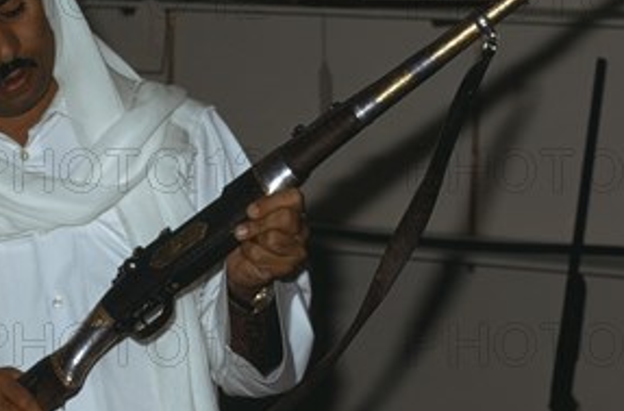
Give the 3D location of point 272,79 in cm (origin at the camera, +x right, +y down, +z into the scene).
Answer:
(-11, -34, 447)

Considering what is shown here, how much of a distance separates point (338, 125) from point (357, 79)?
2.69 meters

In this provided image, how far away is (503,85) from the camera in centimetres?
429

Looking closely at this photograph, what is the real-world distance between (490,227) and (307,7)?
2.48 ft

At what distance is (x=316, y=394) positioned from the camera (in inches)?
177

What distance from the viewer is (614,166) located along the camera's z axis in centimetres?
423

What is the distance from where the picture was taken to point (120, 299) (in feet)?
5.57

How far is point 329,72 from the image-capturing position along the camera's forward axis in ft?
14.5

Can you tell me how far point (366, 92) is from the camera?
1732mm

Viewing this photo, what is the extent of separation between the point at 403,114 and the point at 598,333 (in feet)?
2.51

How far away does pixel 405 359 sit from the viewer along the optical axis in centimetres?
443

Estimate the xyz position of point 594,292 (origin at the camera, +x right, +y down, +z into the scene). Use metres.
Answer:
(0.72, 0.22, 4.25)

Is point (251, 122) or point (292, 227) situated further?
point (251, 122)

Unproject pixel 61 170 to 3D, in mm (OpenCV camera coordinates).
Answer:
(-278, -39, 1808)

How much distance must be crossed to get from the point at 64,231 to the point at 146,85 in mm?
201

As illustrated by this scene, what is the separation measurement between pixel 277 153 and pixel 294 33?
2.77 metres

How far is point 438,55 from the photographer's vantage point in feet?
5.58

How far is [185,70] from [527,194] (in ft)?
3.30

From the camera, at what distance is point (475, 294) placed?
4.36 m

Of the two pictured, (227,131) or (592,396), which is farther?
(592,396)

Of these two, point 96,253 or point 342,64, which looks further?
point 342,64
